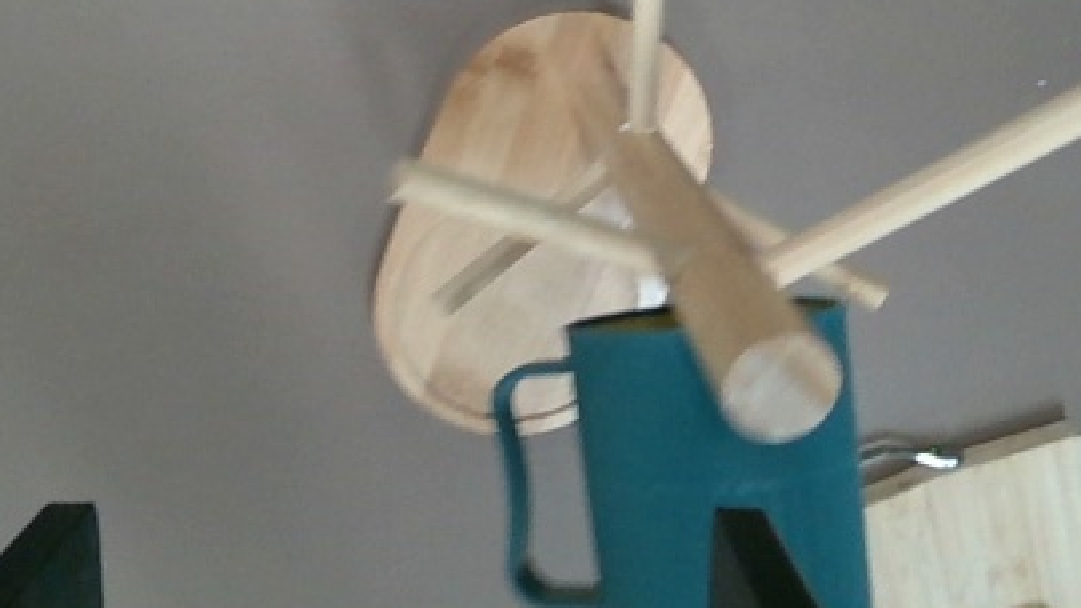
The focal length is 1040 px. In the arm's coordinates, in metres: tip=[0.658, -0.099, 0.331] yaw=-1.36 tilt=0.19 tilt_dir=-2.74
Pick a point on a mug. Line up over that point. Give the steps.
Mug: pixel (660, 452)
Where the gripper would land: (420, 117)
Gap right in the picture ≈ 0.062 m
Gap up in the picture ≈ -0.037 m
Picture right, in the arm's axes = (cos(yaw), sin(yaw)) = (cos(-1.36), sin(-1.36)) = (0.209, -0.978)
Picture up, in the arm's axes = (-sin(yaw), cos(yaw)) = (0.978, 0.209)
Move = gap right × picture right + gap up × picture up = 0.062 × (0.209, -0.978) + (-0.037) × (0.978, 0.209) = (-0.023, -0.068) m
New position = tip + move = (0.658, -0.099) + (-0.023, -0.068) = (0.635, -0.167) m
Distance to move = √((-0.023)² + (-0.068)²) = 0.072 m
Lined up to begin with (within 0.02 m)? 0.072 ≥ 0.02, so no
